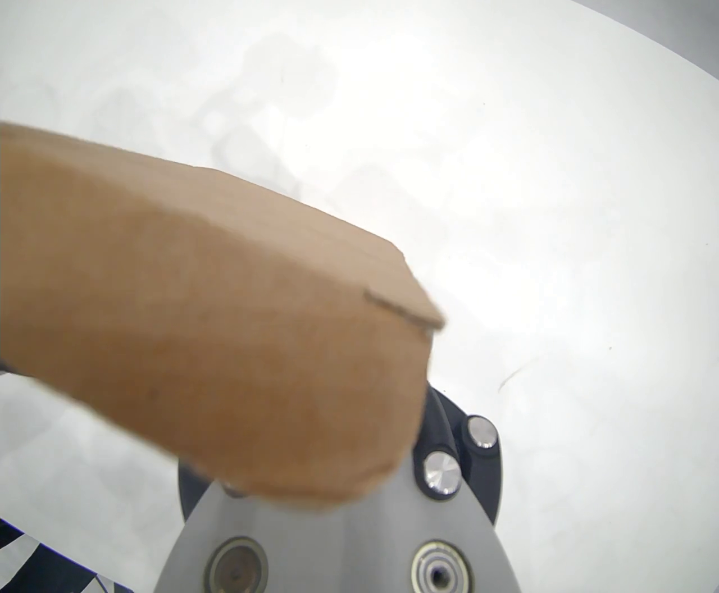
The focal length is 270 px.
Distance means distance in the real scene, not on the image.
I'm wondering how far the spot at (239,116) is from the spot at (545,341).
27.9 cm.

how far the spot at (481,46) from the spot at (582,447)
31.5 cm.

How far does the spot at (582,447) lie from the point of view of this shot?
19.6 cm.

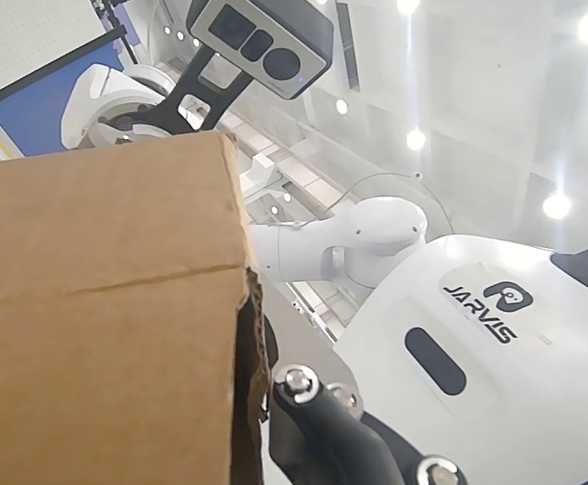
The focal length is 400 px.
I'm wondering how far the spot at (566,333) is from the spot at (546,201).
496.4 cm.

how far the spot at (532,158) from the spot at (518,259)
486.7 cm.

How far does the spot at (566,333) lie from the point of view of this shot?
30.8 cm.

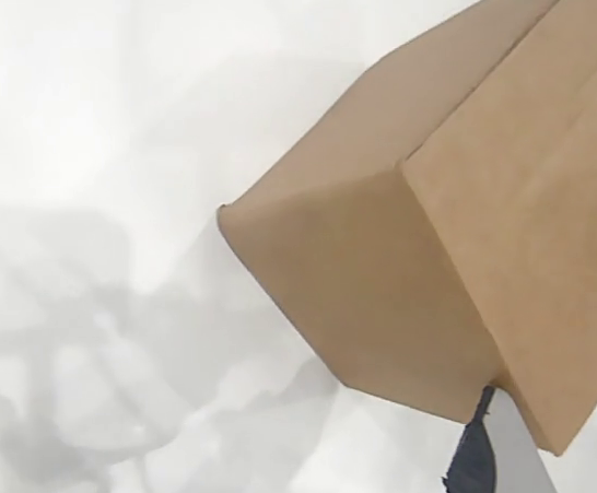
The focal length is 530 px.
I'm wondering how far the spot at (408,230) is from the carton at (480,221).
1.4 cm.

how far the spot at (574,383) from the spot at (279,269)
7.9 cm.

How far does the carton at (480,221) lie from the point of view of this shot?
10.7 cm.

